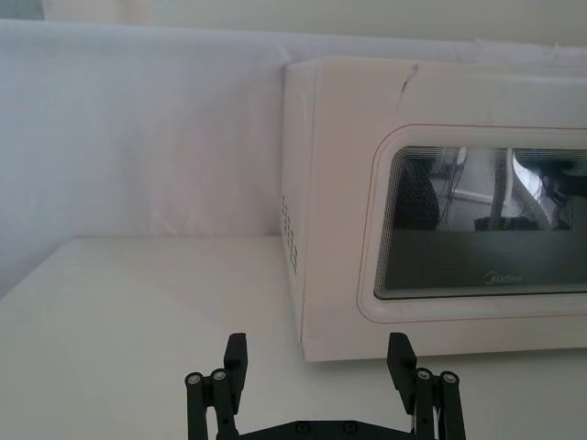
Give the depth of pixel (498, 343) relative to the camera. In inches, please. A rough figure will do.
12in

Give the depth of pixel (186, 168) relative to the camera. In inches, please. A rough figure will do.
21in

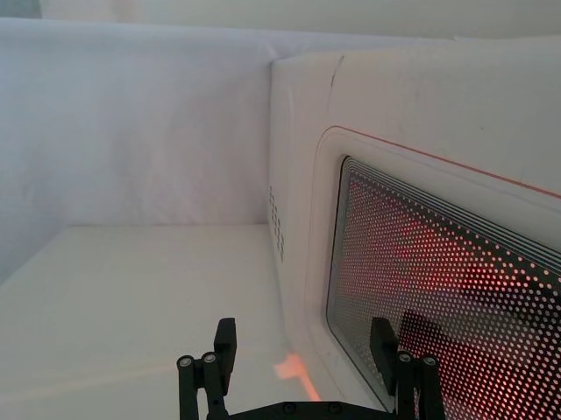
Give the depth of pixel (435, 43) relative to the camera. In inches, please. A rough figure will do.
20in

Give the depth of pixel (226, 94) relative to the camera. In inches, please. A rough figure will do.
20in

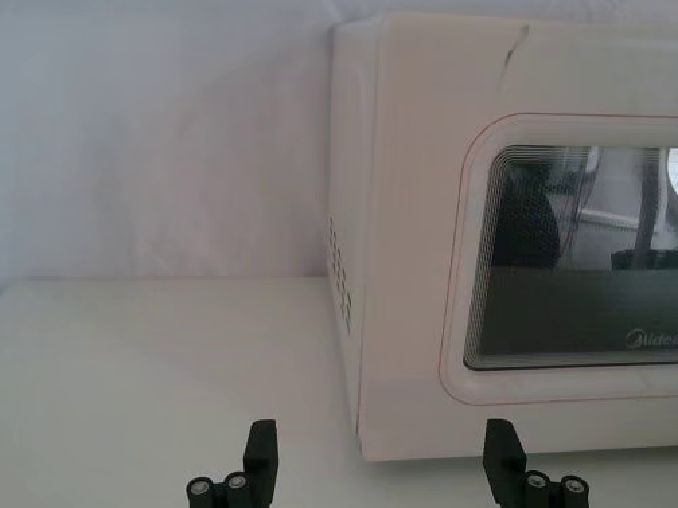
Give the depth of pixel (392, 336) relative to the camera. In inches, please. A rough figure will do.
11in

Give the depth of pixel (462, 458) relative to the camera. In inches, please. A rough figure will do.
14in

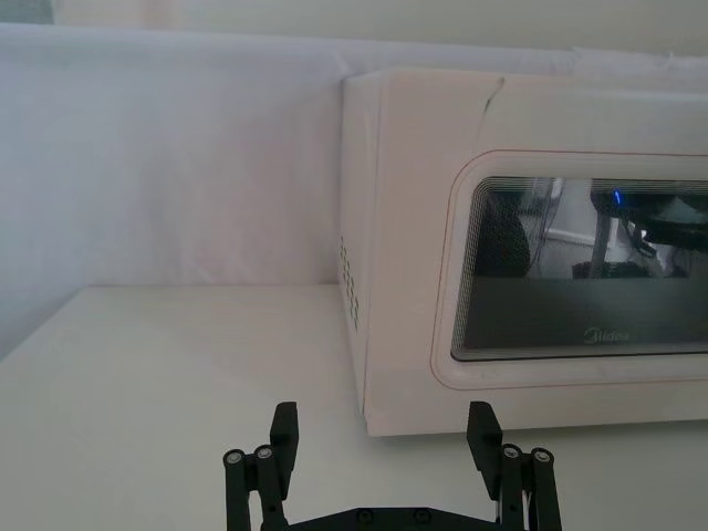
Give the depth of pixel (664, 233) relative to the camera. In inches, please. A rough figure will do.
11in

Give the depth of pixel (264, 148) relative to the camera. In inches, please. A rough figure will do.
20in

